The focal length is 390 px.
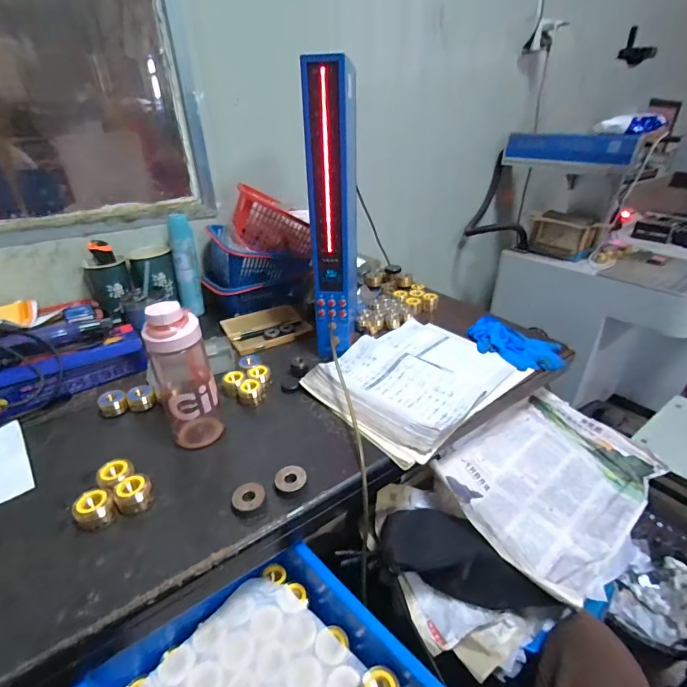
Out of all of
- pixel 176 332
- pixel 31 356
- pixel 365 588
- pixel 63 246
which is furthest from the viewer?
pixel 63 246

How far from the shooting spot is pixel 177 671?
17.30 inches

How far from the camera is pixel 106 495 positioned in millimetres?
469

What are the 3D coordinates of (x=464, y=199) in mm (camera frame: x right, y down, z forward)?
(426, -507, 1366)

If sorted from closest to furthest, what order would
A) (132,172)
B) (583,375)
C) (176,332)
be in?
(176,332) < (583,375) < (132,172)

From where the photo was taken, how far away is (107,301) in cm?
82.2

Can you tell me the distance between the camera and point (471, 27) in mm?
1078

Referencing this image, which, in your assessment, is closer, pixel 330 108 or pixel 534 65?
pixel 330 108

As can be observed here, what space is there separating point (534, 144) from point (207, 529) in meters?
1.427

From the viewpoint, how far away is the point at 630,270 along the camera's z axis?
44.78 inches

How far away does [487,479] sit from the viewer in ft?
2.204

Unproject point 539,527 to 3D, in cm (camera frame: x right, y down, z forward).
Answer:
(30.9, 29.0, 60.9)

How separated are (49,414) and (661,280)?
56.89 inches

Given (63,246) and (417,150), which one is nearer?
(63,246)

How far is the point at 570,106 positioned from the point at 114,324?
147.0 centimetres

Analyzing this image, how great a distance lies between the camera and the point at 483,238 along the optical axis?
4.841 ft

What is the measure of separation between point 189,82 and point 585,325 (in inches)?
50.38

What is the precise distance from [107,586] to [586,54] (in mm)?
1678

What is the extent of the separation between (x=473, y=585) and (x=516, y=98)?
1392 millimetres

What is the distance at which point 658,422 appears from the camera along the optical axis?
109.6 cm

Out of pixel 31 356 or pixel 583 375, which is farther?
pixel 583 375

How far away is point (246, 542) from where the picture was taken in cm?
44.4

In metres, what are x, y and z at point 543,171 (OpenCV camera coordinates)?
(0.679, -0.584, 1.313)
